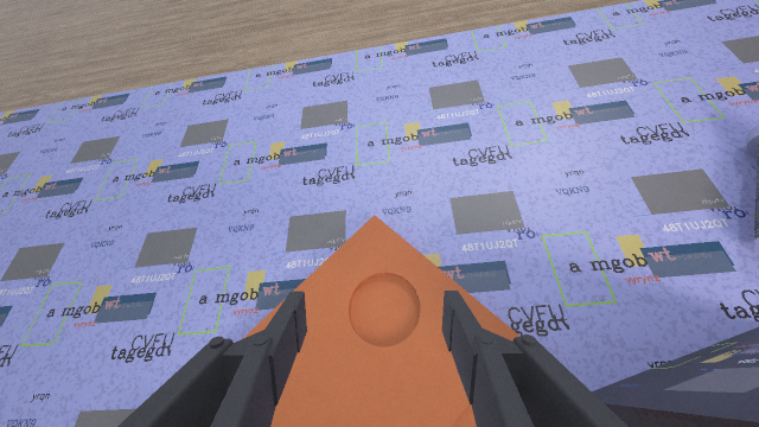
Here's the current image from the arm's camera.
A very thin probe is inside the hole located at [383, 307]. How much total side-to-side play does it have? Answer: 0.053 meters
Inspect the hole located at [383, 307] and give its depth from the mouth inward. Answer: 0.006 meters
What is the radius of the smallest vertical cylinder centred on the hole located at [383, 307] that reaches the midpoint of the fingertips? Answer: 0.019 meters
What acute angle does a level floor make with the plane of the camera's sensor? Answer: 30 deg
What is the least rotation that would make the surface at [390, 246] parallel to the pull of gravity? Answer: 90 deg
